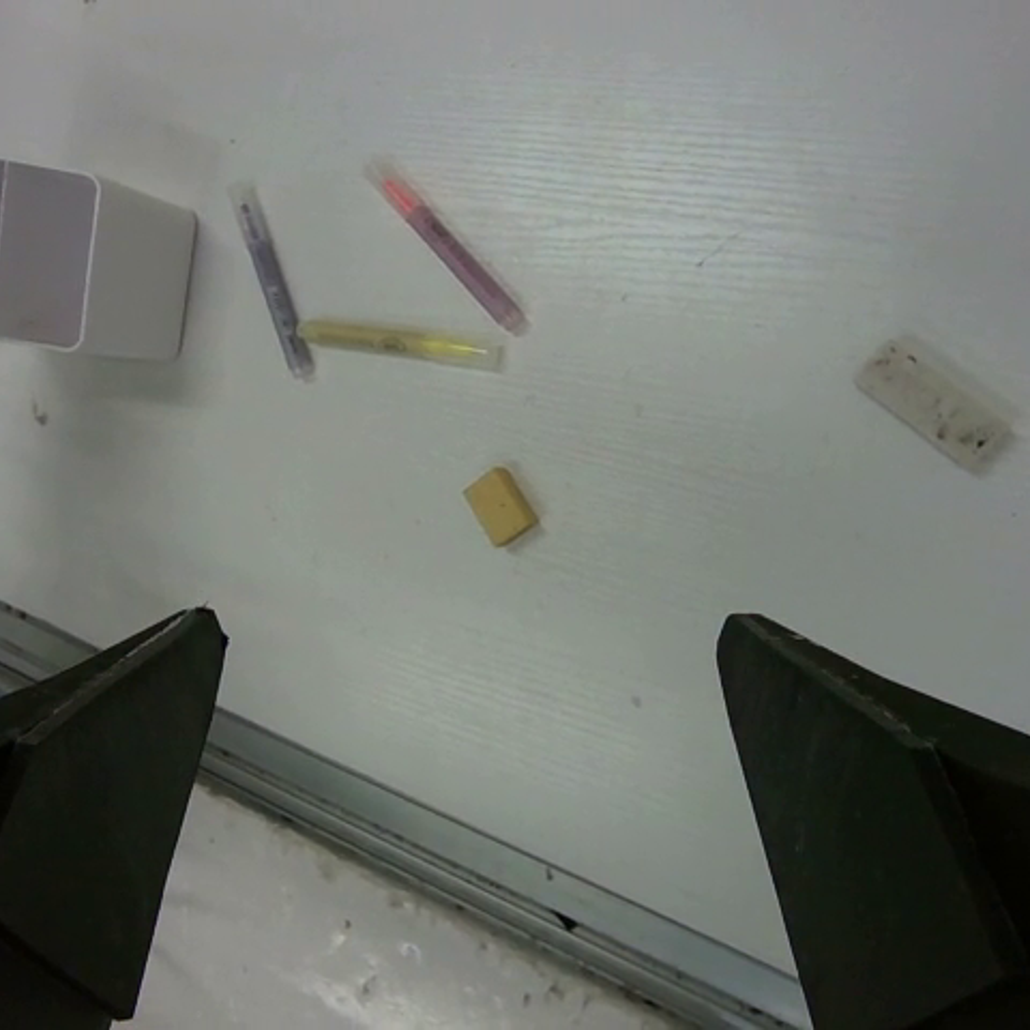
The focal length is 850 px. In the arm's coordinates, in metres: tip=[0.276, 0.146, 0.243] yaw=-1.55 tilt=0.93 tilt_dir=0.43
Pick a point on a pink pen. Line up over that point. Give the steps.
Pink pen: pixel (398, 192)
Where the gripper would land: (733, 544)
Error right in the picture ≈ -0.164 m
Error up in the picture ≈ 0.175 m
Picture right, in the arm's axes = (cos(yaw), sin(yaw)) = (cos(-1.55), sin(-1.55)) = (0.021, -1.000)
Picture up, in the arm's axes = (-sin(yaw), cos(yaw)) = (1.000, 0.021)
Move = error right × picture right + error up × picture up = -0.164 × (0.021, -1.000) + 0.175 × (1.000, 0.021) = (0.172, 0.168) m
New position = tip + move = (0.276, 0.146) + (0.172, 0.168) = (0.448, 0.314) m
Length of the move = √(0.172² + 0.168²) = 0.240 m
Lined up before the move (within 0.02 m)? 0.240 ≥ 0.02, so no
